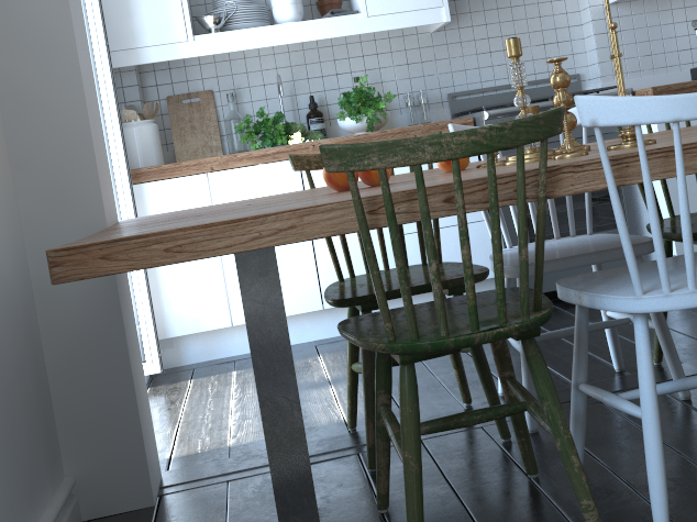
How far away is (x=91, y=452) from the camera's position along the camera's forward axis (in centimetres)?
252

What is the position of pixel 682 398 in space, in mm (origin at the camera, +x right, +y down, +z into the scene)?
(904, 372, 2610)

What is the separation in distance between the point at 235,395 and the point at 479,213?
1.42m

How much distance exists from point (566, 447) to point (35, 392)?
1.24 m

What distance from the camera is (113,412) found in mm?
2511

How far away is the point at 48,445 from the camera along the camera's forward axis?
2.40 m

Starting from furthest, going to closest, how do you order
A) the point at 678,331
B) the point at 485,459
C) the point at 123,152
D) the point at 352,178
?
the point at 123,152 → the point at 678,331 → the point at 485,459 → the point at 352,178

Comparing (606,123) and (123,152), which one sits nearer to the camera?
(606,123)

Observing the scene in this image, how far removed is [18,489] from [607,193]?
9.62 ft

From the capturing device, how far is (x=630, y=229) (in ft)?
14.0

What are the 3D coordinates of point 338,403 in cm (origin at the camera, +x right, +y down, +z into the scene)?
(-3, 47, 325)

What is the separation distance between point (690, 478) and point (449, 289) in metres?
0.75

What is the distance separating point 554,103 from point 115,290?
120 centimetres

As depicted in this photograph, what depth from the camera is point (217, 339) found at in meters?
4.34

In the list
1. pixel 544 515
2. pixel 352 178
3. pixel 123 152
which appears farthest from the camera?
pixel 123 152

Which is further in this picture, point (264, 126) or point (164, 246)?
point (264, 126)

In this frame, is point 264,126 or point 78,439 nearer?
point 78,439

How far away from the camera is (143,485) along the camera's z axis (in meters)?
2.54

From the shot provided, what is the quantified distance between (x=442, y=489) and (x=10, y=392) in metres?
0.98

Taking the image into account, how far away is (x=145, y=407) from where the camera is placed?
105 inches

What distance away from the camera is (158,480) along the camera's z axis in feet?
8.83

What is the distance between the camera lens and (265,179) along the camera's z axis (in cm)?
423

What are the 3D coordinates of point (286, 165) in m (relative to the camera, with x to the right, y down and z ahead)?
(-0.27, -0.42, 4.23)
